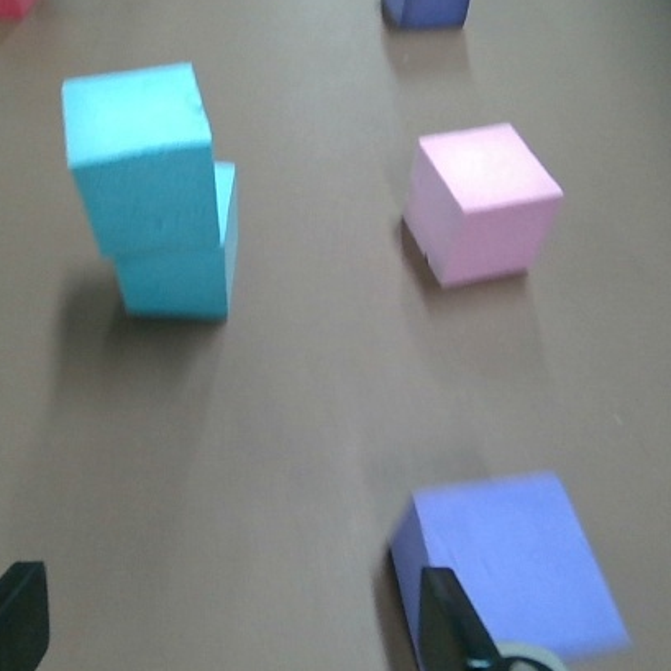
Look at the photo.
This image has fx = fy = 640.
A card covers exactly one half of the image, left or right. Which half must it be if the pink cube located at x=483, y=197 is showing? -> left
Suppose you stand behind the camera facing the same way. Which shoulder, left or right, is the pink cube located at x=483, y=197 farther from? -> left
